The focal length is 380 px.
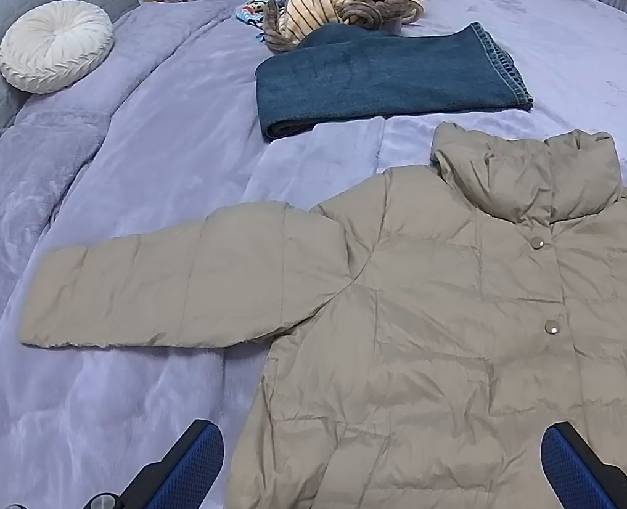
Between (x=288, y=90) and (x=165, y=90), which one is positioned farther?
(x=165, y=90)

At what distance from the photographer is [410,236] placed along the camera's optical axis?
1.253 ft

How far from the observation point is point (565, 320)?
0.969 feet

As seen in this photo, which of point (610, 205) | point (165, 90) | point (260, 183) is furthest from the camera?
point (165, 90)

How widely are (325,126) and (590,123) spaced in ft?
1.44

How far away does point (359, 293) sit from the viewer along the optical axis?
13.59 inches

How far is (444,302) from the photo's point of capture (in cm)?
32.5

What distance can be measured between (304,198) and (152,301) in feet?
0.69

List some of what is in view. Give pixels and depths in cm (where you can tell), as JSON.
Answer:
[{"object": "round white cushion", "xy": [55, 44]}, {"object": "beige puffer jacket", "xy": [438, 360], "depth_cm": 30.0}]

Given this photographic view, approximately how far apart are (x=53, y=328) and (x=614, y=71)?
3.696ft

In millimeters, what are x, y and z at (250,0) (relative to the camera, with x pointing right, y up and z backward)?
(-197, 683, -851)

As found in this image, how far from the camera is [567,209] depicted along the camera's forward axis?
355mm

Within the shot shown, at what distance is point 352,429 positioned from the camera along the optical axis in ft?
0.92

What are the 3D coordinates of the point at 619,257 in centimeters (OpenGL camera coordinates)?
(33.0, 1.0, -31.9)

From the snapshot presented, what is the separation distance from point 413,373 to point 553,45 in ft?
2.75

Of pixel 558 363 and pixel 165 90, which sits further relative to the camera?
pixel 165 90

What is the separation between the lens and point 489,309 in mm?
316

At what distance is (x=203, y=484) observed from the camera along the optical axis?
0.09 m
